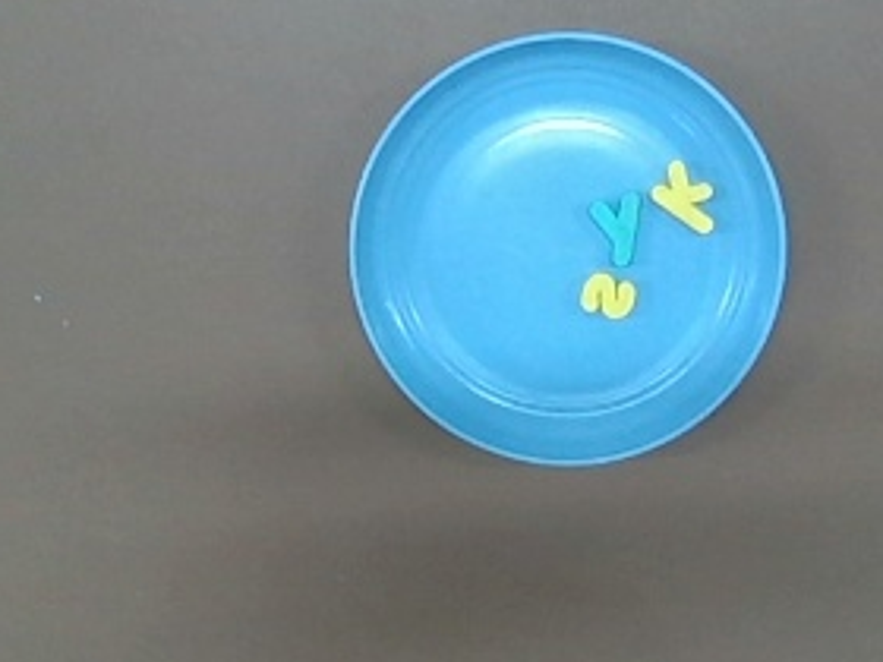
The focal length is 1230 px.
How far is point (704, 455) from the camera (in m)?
0.591
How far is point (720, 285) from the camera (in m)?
0.566
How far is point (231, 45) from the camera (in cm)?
57.2
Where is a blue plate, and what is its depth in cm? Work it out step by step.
Position in the image: (547, 297)
Edge pixels: (351, 249), (783, 249)
Size in pixels = 783 - 351 = 432 px
Real size: about 19.6 cm
Distance from the camera = focal length * real size / size in pixels = 1230 * 19.6 / 432 = 55.8 cm
